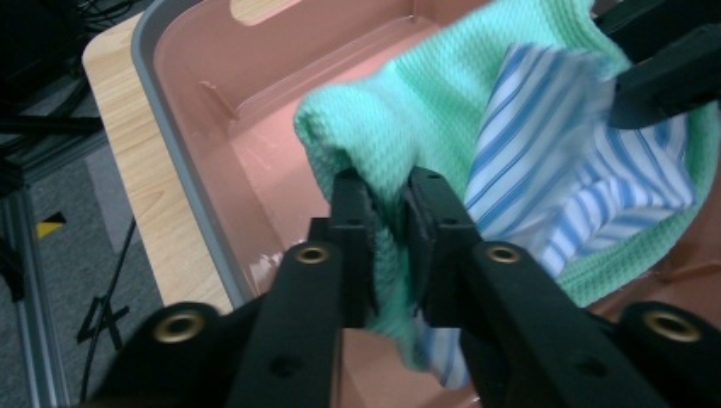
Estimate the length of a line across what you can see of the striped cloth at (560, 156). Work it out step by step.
Actual size ~ 6.8 cm
Edge pixels: (485, 114), (667, 217)
Size in pixels = sqrt((667 - 485)**2 + (217 - 114)**2) = 209 px
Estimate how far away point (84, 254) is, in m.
0.973
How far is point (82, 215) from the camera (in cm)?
101.8
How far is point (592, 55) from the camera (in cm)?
10.6
